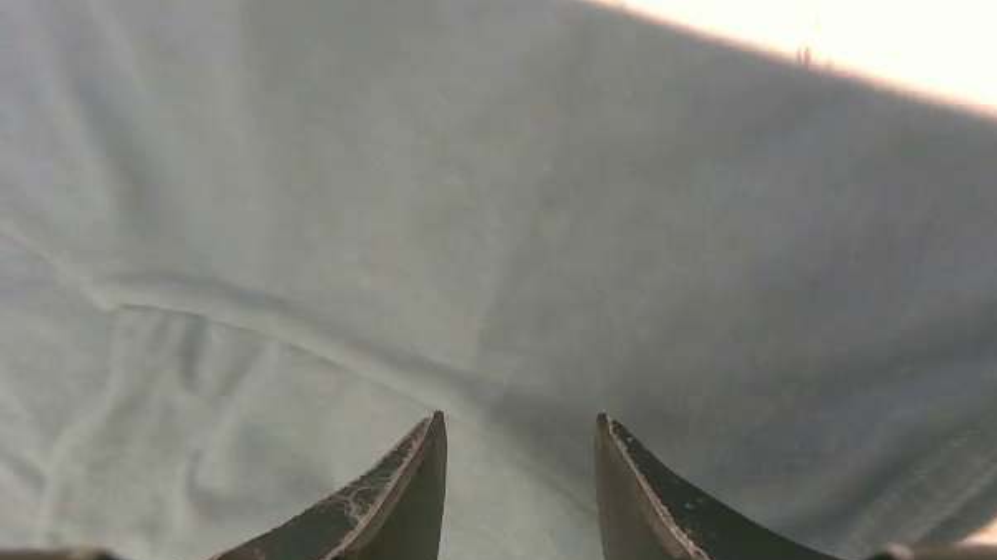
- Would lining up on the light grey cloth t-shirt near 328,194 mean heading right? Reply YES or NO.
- NO
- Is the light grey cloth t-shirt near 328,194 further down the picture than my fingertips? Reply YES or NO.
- NO.
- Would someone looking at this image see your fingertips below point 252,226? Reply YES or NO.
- YES.
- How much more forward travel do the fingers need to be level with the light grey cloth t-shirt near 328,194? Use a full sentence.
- For the fingertips to be even with the light grey cloth t-shirt near 328,194, the arm must advance 69 mm.
